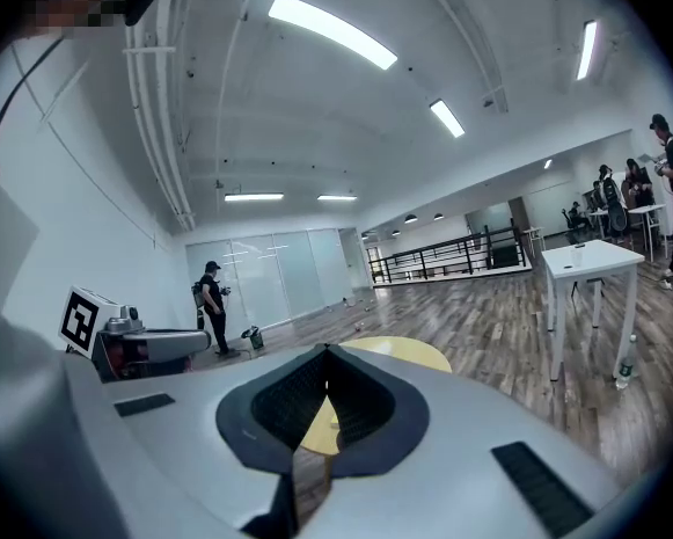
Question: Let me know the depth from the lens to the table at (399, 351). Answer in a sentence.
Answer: In this image, the depth of the table at (399, 351) is roughly 2.1 feet.

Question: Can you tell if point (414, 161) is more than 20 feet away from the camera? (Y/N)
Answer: N

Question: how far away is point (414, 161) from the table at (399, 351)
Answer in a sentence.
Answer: distance from the table at (399, 351) to point (414, 161) is roughly 16.9 feet

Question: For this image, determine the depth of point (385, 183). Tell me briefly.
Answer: In camera coordinates, point (385, 183) has a depth of 16.6 feet.

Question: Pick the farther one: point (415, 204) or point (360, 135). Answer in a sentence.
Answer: In terms of distance to the camera, between point (415, 204) and point (360, 135) the larger belongs to point (415, 204).

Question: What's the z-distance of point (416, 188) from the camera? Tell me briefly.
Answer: Measured from the camera, point (416, 188) is 14.4 feet away.

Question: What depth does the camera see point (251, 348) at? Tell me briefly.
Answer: The camera's distance to point (251, 348) comes out to 9.3 feet.

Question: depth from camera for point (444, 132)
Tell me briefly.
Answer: Along the camera's viewing axis, point (444, 132) is 10.3 feet out.

